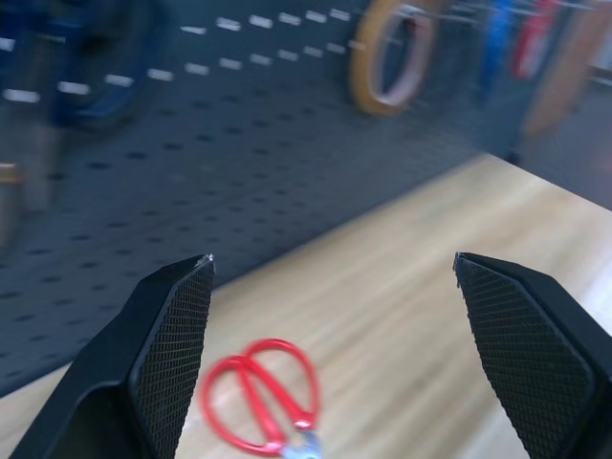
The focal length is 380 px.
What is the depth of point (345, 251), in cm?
42.0
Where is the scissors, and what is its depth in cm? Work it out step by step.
Location: (245, 365)
Opposite edges: (199, 400), (319, 398)
Apparent size = sqrt((319 - 199)^2 + (400 - 398)^2) = 120 px
Actual size ≈ 9.2 cm
Distance from the camera = focal length * actual size / apparent size = 380 * 9.2 / 120 = 29.1 cm
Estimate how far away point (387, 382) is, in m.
0.307
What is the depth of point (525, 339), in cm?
7.3
